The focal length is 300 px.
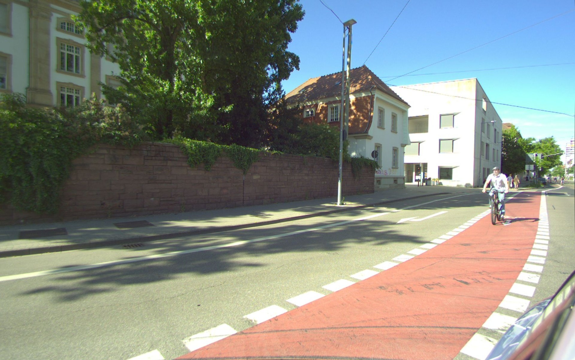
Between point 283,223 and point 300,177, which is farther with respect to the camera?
point 300,177

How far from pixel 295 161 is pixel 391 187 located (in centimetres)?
1486

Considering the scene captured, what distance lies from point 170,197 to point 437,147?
40.0m

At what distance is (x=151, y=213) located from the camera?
1006 centimetres

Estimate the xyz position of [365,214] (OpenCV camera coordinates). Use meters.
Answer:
(3.30, 1.45, 11.93)

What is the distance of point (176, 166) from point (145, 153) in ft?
3.67

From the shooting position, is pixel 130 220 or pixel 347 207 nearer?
pixel 130 220

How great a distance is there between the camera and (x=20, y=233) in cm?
699

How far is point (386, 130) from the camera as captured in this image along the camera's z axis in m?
26.2

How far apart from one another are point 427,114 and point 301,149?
32.5 m

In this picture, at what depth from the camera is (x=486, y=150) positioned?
44.2 meters

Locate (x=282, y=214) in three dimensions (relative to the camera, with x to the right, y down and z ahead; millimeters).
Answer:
(-54, 1347, 11086)

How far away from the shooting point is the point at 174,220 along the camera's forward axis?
9.20 m

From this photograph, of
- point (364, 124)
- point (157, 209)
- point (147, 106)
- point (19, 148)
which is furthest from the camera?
point (364, 124)

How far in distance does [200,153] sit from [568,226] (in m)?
12.0

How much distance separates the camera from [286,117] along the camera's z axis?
1945 centimetres

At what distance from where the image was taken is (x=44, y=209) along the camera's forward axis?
8.08m

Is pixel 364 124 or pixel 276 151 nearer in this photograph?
pixel 276 151

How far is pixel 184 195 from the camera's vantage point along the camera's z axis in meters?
10.9

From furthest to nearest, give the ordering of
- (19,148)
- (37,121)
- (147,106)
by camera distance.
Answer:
1. (147,106)
2. (37,121)
3. (19,148)

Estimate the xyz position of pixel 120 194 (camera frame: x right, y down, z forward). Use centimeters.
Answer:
(-518, 54, 945)

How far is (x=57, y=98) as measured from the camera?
2549cm

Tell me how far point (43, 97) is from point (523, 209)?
33638 millimetres
